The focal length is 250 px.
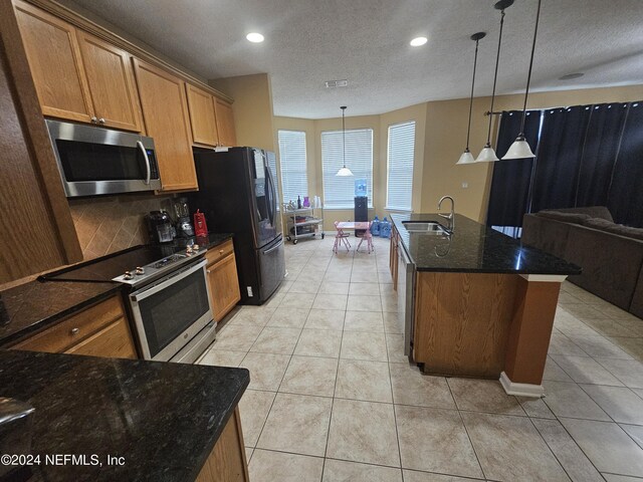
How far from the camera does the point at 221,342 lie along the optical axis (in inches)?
91.0

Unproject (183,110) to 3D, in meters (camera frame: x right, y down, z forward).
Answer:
(-1.27, -1.19, 2.31)

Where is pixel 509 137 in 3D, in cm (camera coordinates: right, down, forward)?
(327, -181, 439)

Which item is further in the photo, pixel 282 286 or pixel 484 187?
pixel 484 187

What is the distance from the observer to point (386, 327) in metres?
2.44

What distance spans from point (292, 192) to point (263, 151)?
3.13 m

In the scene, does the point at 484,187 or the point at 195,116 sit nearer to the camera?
the point at 195,116

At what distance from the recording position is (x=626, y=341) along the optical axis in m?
2.10

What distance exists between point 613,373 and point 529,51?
3089 millimetres

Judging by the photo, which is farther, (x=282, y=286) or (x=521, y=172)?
(x=521, y=172)

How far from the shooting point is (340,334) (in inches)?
93.1

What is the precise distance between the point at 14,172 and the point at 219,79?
337 cm

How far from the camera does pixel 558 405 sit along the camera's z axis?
1571 mm

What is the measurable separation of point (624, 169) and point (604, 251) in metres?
2.75

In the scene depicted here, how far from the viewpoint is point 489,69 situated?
317 cm

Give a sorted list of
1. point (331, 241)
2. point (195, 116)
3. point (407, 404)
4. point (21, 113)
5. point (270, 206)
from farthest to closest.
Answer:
point (331, 241) → point (270, 206) → point (195, 116) → point (407, 404) → point (21, 113)

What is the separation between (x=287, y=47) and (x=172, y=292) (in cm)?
246

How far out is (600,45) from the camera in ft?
8.68

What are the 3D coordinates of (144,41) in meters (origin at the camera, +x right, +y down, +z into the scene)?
(-1.59, -1.79, 2.26)

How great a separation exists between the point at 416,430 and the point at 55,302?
2031 mm

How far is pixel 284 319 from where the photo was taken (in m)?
2.64

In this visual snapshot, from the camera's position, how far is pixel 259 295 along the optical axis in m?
2.89

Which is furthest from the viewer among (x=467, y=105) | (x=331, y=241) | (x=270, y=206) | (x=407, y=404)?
(x=331, y=241)
